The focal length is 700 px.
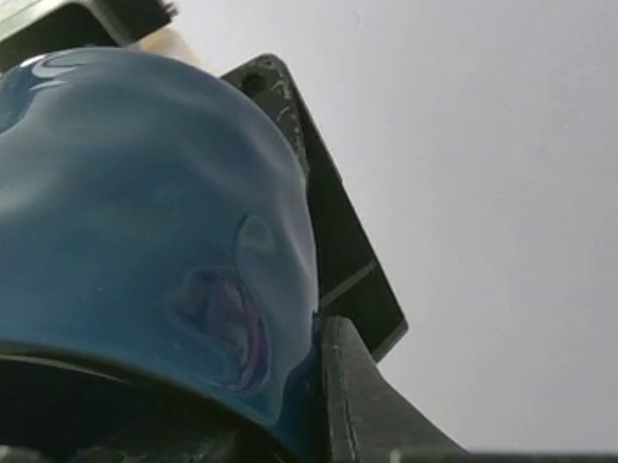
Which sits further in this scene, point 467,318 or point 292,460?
point 467,318

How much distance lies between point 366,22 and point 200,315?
0.586 metres

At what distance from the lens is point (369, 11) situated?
2.122ft

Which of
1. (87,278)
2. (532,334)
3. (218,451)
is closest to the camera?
(218,451)

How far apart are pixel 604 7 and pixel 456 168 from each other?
7.63 inches

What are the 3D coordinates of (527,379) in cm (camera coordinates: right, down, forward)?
(24.0, 16.3, 75.5)

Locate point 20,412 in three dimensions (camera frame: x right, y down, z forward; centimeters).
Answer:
(-6.1, 3.8, 14.6)

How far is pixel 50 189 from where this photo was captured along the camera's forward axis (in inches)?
4.46

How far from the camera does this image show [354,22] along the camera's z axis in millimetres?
653

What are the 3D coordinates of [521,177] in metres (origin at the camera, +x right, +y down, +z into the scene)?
(0.208, -0.052, 0.674)

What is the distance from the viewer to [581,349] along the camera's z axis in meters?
0.729

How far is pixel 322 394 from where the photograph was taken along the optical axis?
0.399 ft

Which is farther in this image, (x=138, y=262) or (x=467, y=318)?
(x=467, y=318)

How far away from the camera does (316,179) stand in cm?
22.9

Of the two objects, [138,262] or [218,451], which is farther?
[138,262]

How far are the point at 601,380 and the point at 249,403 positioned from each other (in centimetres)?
73.2

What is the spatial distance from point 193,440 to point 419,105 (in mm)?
617

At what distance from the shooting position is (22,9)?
0.795 feet

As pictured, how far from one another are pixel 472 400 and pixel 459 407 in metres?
0.018

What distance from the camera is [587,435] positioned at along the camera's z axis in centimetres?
76.7

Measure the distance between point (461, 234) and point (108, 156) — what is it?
0.616 metres

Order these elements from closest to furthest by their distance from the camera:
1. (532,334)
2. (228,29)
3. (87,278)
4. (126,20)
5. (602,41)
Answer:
(87,278), (126,20), (602,41), (228,29), (532,334)

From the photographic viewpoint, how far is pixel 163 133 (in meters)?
0.133
